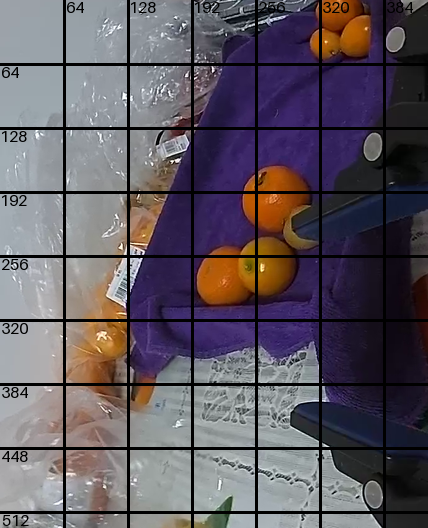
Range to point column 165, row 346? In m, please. 0.231 m
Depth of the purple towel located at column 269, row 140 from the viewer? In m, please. 0.315 m
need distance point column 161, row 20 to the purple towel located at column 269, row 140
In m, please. 0.250 m
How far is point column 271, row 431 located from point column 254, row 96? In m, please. 0.330 m
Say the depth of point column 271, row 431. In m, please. 0.184 m
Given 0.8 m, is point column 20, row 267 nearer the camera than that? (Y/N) Y
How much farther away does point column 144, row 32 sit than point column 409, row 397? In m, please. 0.278 m
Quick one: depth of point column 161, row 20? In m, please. 0.408 m
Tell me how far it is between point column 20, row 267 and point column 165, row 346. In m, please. 0.230 m
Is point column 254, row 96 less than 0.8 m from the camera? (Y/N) Y
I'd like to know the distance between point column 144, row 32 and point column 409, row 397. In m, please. 0.468 m
